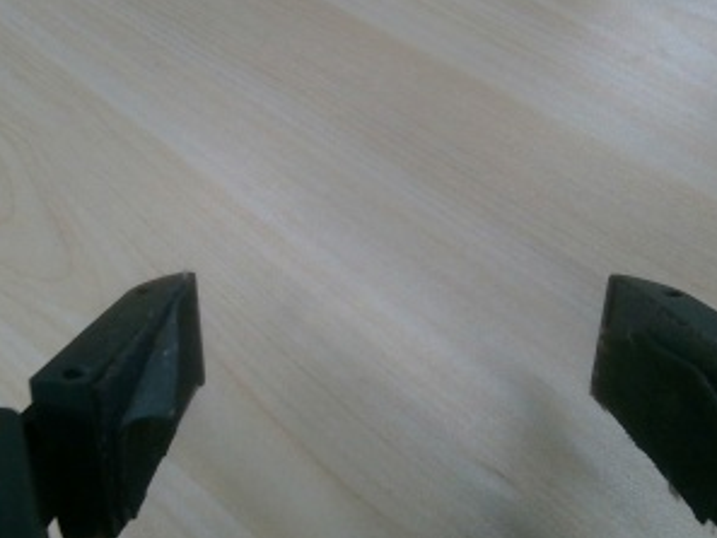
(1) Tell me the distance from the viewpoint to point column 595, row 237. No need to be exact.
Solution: 140 millimeters
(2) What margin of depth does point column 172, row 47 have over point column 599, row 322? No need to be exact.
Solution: 53 millimeters
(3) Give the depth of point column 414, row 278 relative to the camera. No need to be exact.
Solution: 138 millimeters
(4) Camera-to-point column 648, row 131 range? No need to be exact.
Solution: 155 millimeters
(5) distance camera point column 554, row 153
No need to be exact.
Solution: 153 millimeters
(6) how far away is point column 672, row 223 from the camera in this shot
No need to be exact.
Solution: 141 millimeters
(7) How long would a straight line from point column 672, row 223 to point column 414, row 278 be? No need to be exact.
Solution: 71 millimeters
